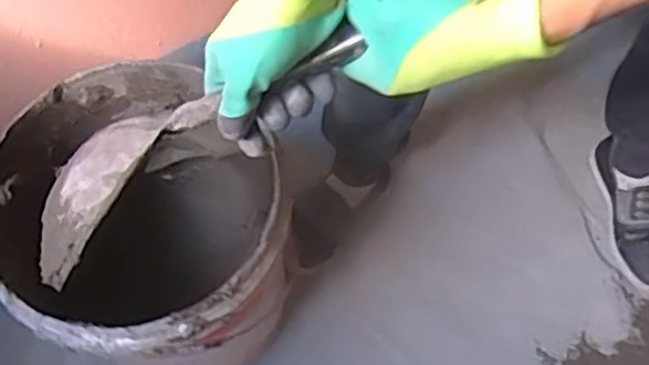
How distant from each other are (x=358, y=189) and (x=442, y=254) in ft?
0.51

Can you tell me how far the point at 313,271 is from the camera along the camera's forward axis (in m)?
0.97

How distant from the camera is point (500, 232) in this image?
1016 millimetres

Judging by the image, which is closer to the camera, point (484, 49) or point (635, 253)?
point (484, 49)

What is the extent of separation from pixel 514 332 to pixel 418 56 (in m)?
0.62

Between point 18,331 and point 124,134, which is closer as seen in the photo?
point 124,134

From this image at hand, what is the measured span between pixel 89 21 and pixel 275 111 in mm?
442

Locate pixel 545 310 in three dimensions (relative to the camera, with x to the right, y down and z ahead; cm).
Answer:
(30.3, 17.5, 96.3)

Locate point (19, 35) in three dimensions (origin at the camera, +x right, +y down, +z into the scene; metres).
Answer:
(-0.347, -0.167, 0.765)

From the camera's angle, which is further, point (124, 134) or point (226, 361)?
point (226, 361)

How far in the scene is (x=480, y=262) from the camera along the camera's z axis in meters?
0.99

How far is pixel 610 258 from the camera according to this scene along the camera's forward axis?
995mm

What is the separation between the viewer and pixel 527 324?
37.58 inches

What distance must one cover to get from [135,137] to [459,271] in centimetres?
62.2

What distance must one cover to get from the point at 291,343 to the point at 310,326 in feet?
0.11

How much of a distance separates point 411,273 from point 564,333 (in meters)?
0.22

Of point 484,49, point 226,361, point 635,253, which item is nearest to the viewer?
point 484,49

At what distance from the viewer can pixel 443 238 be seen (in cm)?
100.6

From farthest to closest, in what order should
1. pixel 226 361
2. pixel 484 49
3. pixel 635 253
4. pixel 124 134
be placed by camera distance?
pixel 635 253 > pixel 226 361 > pixel 124 134 > pixel 484 49

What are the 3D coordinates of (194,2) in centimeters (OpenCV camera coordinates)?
(-16.5, -22.7, 85.6)

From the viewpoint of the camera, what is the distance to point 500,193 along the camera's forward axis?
104.3cm

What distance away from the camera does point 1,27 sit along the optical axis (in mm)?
742

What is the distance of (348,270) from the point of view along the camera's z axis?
97.7 centimetres
